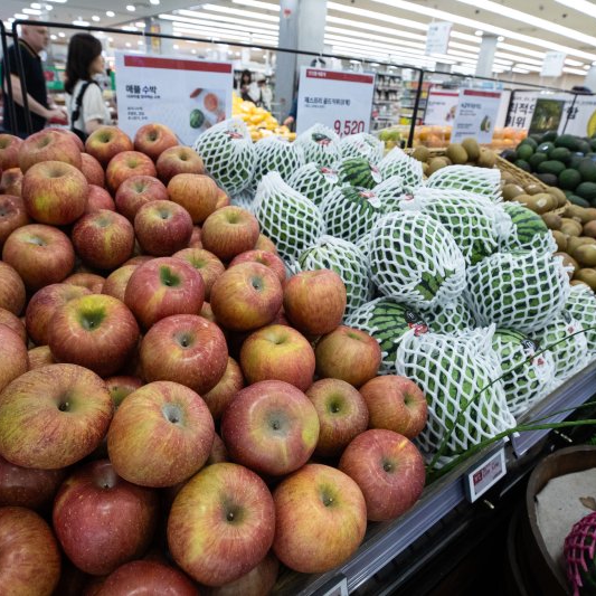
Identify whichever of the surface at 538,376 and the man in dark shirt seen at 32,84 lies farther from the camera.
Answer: The man in dark shirt seen at 32,84, by depth.
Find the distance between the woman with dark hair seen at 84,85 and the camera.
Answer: 3.84 m.
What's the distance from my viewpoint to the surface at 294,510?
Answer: Somewhere near 1.27 m.
